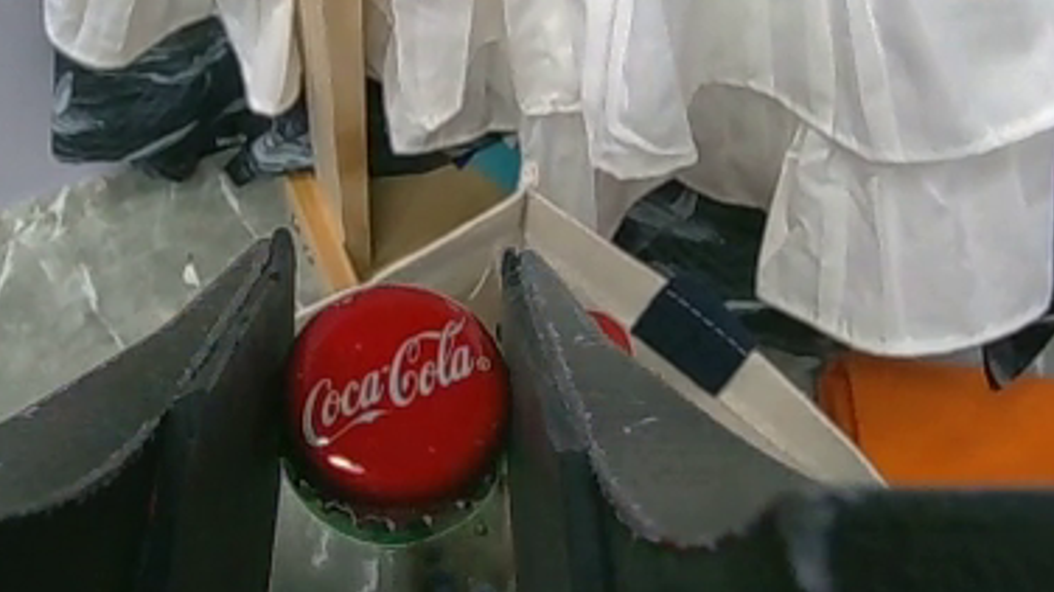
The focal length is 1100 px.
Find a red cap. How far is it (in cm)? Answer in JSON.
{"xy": [399, 394], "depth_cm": 9.3}
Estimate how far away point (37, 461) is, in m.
0.07
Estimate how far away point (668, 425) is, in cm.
8.7
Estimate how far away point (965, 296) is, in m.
0.40
